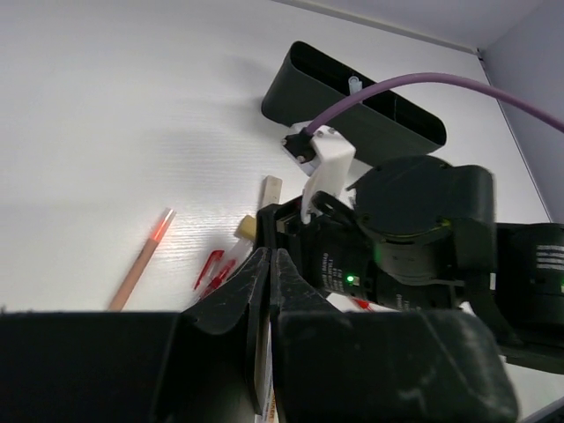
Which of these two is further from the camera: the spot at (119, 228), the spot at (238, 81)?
spot at (238, 81)
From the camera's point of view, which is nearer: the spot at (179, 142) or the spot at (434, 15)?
spot at (179, 142)
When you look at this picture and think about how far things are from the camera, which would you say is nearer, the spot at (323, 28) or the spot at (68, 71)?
spot at (68, 71)
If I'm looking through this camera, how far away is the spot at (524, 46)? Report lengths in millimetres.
770
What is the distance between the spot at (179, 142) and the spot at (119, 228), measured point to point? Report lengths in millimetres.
123
